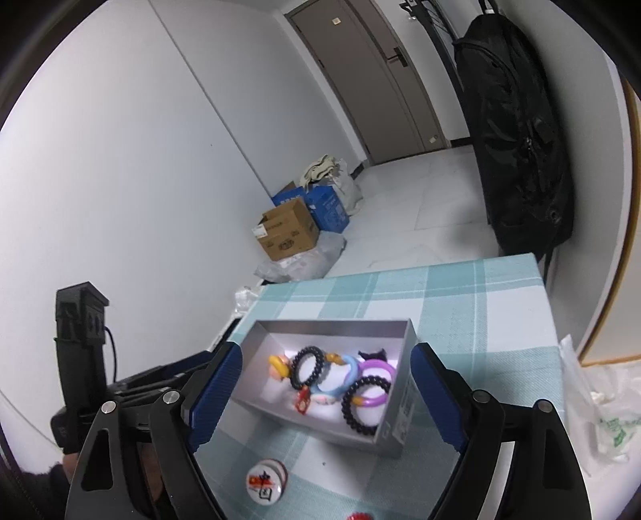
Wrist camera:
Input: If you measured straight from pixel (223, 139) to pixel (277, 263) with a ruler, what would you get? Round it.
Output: About 30 inches
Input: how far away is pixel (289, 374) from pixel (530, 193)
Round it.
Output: About 17 inches
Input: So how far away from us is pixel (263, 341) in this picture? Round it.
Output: About 11 inches
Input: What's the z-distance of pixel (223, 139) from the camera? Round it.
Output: About 43 inches
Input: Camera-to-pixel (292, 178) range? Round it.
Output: About 61 inches
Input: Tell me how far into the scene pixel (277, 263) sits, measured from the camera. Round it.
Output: About 49 inches
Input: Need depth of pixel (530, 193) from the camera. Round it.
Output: About 11 inches
